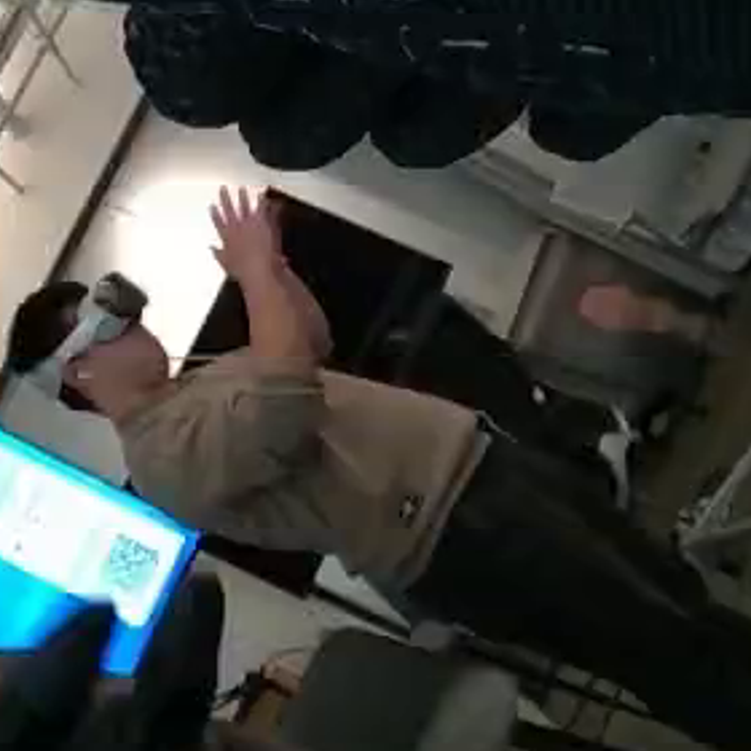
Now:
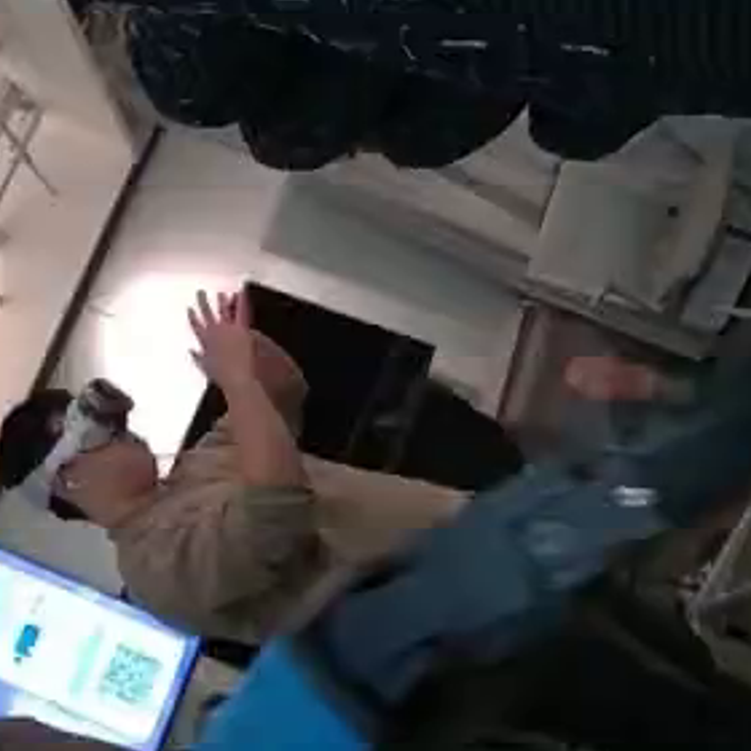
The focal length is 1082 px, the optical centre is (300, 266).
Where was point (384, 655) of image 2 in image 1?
moved
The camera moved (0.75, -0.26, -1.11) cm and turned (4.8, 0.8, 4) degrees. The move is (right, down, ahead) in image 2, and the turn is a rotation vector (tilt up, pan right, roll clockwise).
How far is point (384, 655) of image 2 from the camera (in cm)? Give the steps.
Match in image 1: it moved, so can't triangulate
Depth ~ 20.7 cm
